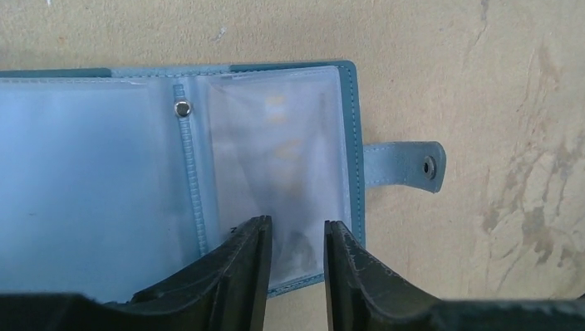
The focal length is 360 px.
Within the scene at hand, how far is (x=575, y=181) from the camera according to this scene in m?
0.253

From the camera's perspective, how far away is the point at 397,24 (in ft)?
0.575

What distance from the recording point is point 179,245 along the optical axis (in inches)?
5.67

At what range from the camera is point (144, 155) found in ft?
0.443

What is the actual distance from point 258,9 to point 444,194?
14.2cm

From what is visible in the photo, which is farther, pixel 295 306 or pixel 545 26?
pixel 545 26

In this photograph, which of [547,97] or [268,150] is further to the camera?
[547,97]

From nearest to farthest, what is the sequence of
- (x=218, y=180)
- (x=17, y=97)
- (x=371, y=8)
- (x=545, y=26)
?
1. (x=17, y=97)
2. (x=218, y=180)
3. (x=371, y=8)
4. (x=545, y=26)

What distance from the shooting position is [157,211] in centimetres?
13.9

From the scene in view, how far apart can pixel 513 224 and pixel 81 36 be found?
25.9 cm

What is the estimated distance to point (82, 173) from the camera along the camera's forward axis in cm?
12.8

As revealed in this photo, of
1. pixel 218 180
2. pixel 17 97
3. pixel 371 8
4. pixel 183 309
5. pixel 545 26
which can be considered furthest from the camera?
pixel 545 26

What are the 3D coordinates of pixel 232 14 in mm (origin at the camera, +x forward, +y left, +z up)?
(145, 24, 61)

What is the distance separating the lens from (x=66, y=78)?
12.3cm

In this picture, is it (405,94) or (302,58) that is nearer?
(302,58)

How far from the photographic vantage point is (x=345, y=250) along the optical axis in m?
0.101

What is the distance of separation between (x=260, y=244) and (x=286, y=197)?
41 millimetres

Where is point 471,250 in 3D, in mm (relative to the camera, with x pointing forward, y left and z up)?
(219, -113, -54)

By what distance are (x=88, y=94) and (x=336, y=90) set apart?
95mm

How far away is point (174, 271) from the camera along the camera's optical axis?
14.5cm

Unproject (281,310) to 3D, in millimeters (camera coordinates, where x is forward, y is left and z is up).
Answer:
(172, 5, -70)

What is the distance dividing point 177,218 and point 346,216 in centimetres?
7.6

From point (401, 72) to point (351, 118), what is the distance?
0.042m
